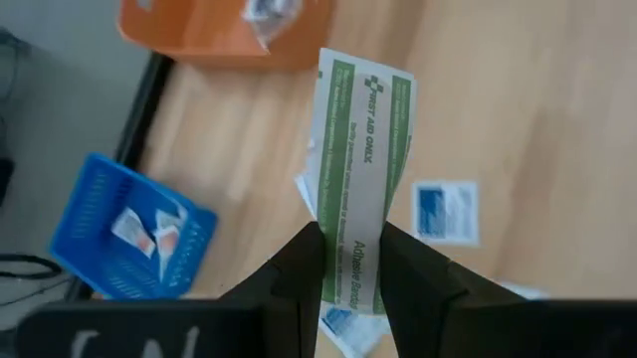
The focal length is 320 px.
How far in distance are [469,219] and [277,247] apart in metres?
0.169

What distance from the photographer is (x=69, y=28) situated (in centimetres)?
186.5

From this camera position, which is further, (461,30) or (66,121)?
(66,121)

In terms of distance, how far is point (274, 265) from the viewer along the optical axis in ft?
0.239

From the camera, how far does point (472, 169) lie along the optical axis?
25.8 cm

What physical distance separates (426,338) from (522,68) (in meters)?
0.268

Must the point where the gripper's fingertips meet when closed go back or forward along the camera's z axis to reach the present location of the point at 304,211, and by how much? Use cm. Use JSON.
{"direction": "forward", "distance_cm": 19.1}

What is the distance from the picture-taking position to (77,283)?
14.22 inches

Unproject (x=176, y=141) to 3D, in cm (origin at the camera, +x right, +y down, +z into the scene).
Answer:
(-16.5, -4.6, 36.7)

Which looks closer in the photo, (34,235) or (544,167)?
(544,167)

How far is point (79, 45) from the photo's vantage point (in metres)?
1.810

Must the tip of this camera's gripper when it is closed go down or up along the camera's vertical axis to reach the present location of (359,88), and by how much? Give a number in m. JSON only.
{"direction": "up", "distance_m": 0.046}

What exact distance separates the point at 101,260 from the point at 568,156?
17.38 inches

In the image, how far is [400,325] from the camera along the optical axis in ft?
0.266

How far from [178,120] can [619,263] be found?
0.418 m

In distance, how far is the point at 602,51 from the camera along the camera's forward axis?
9.49 inches

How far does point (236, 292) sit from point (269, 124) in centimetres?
28.2

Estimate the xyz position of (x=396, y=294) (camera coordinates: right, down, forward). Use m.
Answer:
(0.020, 0.029, 0.083)

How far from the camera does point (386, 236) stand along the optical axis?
0.304ft

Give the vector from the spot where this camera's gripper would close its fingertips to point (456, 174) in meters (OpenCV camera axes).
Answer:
(0.100, -0.025, 0.152)

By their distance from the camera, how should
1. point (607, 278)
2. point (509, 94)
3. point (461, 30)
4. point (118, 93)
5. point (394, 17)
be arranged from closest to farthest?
1. point (607, 278)
2. point (509, 94)
3. point (461, 30)
4. point (394, 17)
5. point (118, 93)

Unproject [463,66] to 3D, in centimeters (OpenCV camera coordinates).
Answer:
(12.1, -9.9, 27.4)

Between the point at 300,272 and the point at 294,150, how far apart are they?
0.251m

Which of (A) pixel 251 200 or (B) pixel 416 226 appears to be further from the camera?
(A) pixel 251 200

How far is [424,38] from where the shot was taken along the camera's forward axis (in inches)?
11.39

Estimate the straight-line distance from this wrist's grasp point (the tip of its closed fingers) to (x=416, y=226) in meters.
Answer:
0.171

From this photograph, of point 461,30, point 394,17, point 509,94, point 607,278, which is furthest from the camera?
point 394,17
